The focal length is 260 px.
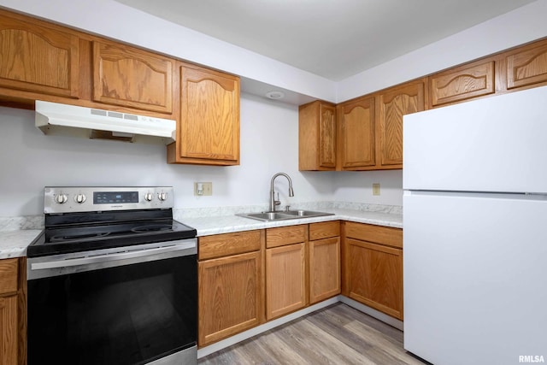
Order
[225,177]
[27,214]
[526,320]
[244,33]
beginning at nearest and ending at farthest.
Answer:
[526,320]
[27,214]
[244,33]
[225,177]

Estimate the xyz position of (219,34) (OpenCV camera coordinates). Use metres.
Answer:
(-0.41, -1.13, 1.95)

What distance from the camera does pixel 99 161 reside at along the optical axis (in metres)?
1.79

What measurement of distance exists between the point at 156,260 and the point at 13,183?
102 cm

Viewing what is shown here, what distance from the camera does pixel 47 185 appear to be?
1.63 metres

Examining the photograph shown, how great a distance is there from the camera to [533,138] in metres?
1.19

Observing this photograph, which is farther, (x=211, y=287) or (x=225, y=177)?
(x=225, y=177)

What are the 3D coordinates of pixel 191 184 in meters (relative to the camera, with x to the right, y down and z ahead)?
(-0.70, 0.01, 2.18)

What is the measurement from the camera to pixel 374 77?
249 cm

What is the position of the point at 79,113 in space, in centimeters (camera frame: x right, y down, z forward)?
(-110, -39, 146)

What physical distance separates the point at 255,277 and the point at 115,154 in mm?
1358

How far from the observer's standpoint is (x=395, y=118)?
91.0 inches

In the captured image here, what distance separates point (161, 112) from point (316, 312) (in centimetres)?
208

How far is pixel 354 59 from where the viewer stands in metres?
2.37

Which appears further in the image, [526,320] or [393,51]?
[393,51]

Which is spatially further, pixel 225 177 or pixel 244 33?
pixel 225 177

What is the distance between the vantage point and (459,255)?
1.42m

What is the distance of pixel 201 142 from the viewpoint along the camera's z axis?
1.92 meters

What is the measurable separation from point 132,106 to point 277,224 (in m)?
1.29

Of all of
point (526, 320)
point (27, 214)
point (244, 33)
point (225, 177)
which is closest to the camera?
point (526, 320)

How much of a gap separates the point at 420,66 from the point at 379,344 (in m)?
2.21

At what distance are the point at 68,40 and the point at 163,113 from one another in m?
0.61

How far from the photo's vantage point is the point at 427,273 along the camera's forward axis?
5.13 ft
